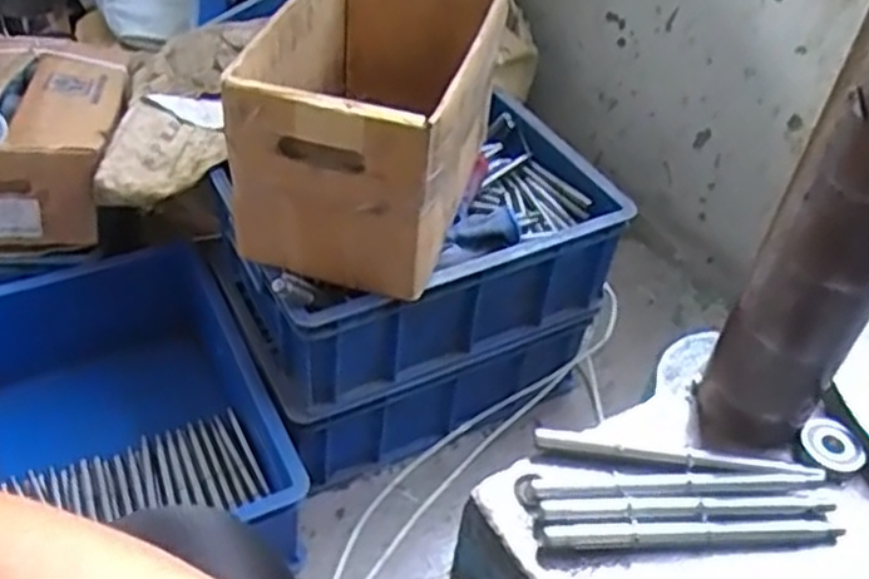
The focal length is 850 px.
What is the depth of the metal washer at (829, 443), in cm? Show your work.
Endpoints: (805, 423), (859, 470)
True size ≈ 4.2 cm
Apparent size = √((859 - 805)² + (470 - 423)²) = 72 px
Distance = focal length × true size / apparent size = 850 × 4.2 / 72 = 49.6 cm
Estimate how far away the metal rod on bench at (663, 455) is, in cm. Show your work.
Endpoints: (533, 436), (824, 475)
True size ≈ 16.6 cm
Apparent size = √((824 - 533)² + (475 - 436)²) = 294 px
Distance = focal length × true size / apparent size = 850 × 16.6 / 294 = 48.0 cm
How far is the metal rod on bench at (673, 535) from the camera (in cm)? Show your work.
Endpoints: (538, 539), (843, 535)
True size ≈ 16.3 cm
Apparent size = √((843 - 538)² + (539 - 535)²) = 305 px
Distance = focal length × true size / apparent size = 850 × 16.3 / 305 = 45.4 cm
